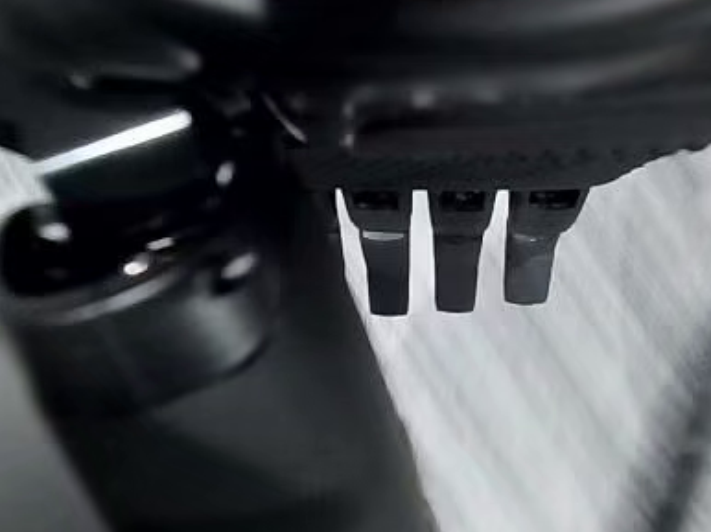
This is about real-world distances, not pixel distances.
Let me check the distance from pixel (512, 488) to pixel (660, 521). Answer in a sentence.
From pixel (512, 488) to pixel (660, 521) it is 48.7 cm.
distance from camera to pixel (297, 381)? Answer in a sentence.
The camera sees pixel (297, 381) at a depth of 6.2 cm.
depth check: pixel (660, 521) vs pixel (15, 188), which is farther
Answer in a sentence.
Between pixel (15, 188) and pixel (660, 521), the one that lies farther from the camera is pixel (15, 188).
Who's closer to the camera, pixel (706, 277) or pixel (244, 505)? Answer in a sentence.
Weighing pixel (706, 277) against pixel (244, 505) for camera distance, the nearer is pixel (244, 505).
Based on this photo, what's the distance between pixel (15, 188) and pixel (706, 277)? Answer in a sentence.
In the real scene, pixel (15, 188) and pixel (706, 277) are separated by 69.2 cm, point to point.
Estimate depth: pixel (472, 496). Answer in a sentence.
The camera depth at pixel (472, 496) is 51.9 cm.
